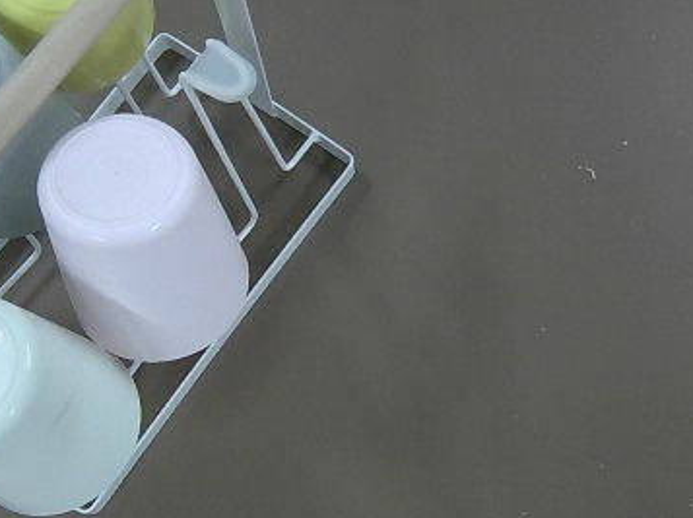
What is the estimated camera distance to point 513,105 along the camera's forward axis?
1.668ft

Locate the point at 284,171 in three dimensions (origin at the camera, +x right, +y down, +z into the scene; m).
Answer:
(-0.034, -0.047, 0.499)

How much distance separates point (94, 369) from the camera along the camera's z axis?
0.347 meters

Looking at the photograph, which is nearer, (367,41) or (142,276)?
(142,276)

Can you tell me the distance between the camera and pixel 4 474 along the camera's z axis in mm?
321

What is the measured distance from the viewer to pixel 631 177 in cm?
49.4

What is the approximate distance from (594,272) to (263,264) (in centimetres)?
17.6

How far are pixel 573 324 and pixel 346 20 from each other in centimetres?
21.5

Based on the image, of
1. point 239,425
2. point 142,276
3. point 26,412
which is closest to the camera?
point 26,412

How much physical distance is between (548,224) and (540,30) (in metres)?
0.116

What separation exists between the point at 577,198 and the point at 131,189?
0.854 feet

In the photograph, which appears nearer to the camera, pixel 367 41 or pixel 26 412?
pixel 26 412

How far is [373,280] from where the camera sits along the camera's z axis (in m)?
0.480

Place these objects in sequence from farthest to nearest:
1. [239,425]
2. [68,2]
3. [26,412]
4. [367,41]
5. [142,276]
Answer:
[367,41] → [239,425] → [68,2] → [142,276] → [26,412]

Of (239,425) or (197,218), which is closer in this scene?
(197,218)

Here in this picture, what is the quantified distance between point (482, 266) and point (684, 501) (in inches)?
6.22

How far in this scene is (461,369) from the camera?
18.24 inches

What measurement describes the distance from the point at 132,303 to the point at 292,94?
0.679 ft

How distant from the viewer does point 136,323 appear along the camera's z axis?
356mm

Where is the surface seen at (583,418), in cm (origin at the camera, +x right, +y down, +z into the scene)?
(12.1, 8.1, 45.4)

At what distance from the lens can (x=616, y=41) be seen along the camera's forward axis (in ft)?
1.702

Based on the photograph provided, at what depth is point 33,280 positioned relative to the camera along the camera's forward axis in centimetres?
48.4

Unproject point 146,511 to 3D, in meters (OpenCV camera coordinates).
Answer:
(-0.100, 0.126, 0.446)
